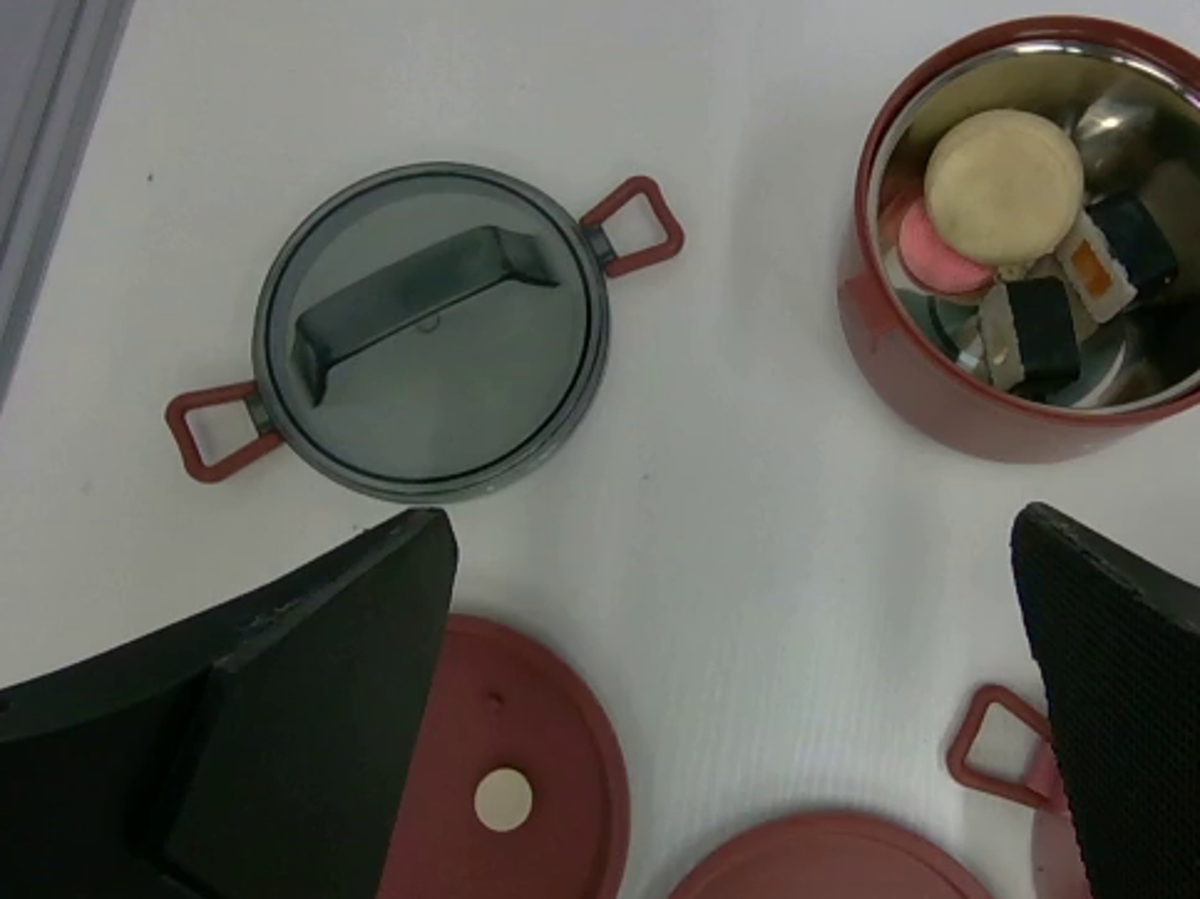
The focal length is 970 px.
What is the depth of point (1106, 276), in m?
0.366
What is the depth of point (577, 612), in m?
0.376
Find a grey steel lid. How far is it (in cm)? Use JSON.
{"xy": [433, 311], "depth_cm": 35.9}
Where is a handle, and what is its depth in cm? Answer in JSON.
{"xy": [204, 398], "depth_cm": 38.9}
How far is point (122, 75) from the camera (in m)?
0.437
